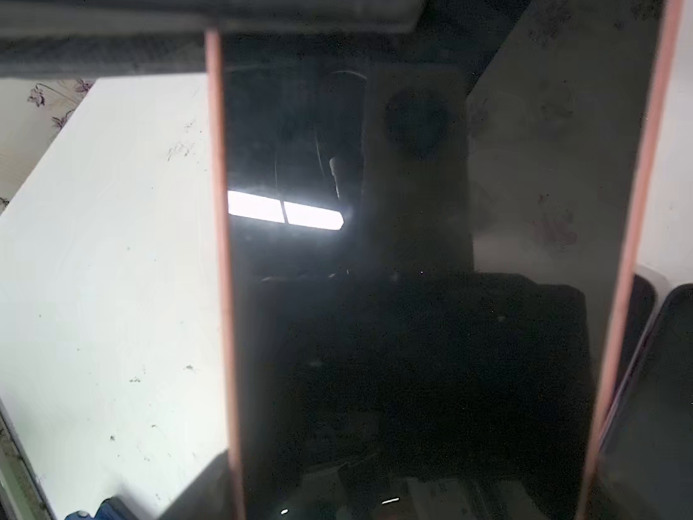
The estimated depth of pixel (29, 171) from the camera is 25 inches.
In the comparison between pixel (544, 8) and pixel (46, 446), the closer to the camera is pixel (544, 8).
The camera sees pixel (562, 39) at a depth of 2 inches.
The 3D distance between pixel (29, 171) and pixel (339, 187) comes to 28 inches.
